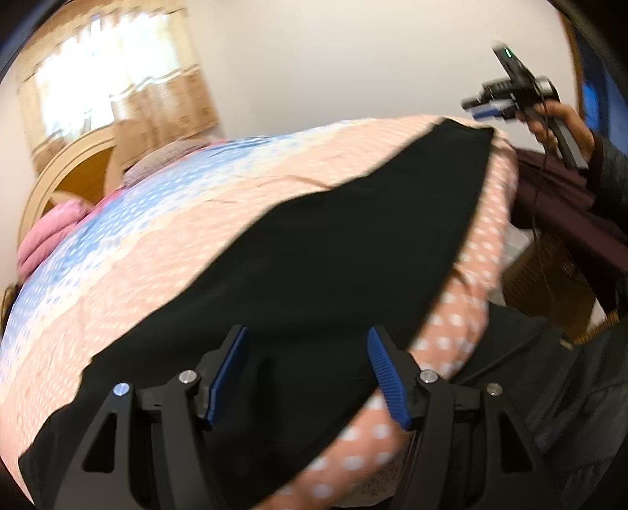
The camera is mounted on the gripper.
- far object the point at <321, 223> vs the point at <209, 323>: The point at <321, 223>.
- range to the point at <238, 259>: 183 millimeters.
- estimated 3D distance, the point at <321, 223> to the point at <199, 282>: 113 millimeters.
